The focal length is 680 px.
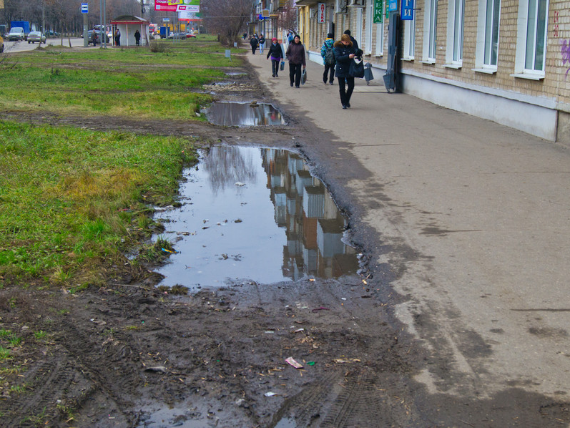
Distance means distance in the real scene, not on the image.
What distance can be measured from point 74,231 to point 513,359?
4.07 meters

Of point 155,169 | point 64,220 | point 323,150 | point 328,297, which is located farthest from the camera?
point 323,150

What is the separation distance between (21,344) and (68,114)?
12.3 meters

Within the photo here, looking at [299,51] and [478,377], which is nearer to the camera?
[478,377]

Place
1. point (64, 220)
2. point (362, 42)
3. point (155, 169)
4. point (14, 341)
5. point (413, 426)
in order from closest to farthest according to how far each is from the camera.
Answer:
point (413, 426) < point (14, 341) < point (64, 220) < point (155, 169) < point (362, 42)

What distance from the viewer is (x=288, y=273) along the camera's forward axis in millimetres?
5489

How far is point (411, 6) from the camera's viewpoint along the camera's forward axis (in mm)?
20008

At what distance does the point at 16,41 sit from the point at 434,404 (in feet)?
265

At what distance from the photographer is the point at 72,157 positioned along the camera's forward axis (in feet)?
31.7

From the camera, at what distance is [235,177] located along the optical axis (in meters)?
9.20

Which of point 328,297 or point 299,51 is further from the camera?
point 299,51

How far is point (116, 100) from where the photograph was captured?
1779cm

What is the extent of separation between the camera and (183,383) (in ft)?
11.7

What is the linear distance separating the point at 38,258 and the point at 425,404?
3.48 metres

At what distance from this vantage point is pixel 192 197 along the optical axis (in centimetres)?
796

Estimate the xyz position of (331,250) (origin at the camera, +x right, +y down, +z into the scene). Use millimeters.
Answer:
(416, 323, 6040)

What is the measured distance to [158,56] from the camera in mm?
46178

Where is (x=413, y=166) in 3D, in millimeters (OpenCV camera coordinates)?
(1781, -662, 9365)

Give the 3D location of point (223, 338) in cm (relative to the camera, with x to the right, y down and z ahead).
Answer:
(-38, 76, 415)

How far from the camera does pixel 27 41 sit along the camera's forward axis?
7753 cm

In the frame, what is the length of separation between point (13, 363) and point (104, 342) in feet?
1.79

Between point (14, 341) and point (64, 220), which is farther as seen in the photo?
point (64, 220)

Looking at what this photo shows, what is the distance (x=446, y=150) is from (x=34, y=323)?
25.7 feet
